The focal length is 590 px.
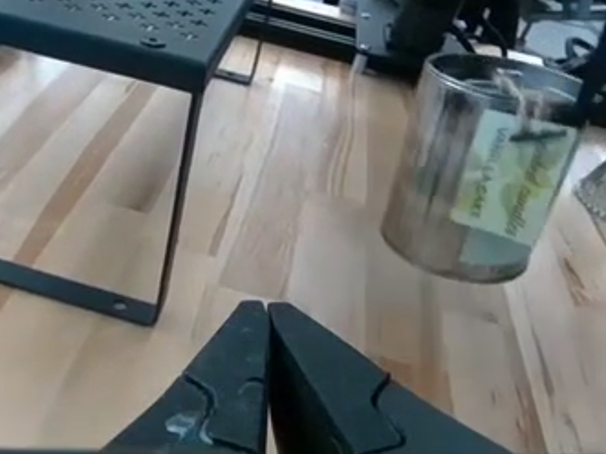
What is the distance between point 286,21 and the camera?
0.64 meters

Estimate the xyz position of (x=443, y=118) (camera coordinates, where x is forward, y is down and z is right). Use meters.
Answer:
(0.286, -0.050, 0.063)

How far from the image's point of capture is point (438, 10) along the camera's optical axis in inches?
23.63

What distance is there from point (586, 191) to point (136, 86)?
0.38m

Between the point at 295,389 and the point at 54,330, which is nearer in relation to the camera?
the point at 295,389

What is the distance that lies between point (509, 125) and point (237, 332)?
0.715 feet

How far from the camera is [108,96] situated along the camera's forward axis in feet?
1.50

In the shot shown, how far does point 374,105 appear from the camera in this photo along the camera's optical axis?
569 mm

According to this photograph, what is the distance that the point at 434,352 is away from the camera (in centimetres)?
32.8

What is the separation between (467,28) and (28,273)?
20.28 inches

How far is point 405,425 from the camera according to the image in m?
0.07

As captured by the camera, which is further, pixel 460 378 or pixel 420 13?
pixel 420 13

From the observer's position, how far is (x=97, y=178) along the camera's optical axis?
0.37 m

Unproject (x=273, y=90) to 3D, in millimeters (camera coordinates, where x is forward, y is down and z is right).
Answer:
(539, -123, -28)

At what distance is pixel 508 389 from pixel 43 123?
1.112 feet

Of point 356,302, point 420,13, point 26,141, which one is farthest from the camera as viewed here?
point 420,13

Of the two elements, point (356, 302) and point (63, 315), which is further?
point (356, 302)

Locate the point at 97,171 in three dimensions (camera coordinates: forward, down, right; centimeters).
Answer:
(37.6, -3.7, -13.5)

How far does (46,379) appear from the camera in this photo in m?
0.24

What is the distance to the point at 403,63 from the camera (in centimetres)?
61.8

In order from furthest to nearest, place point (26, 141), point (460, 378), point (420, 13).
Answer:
1. point (420, 13)
2. point (26, 141)
3. point (460, 378)

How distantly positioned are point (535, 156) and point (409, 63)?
364 millimetres

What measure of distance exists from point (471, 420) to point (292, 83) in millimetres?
362
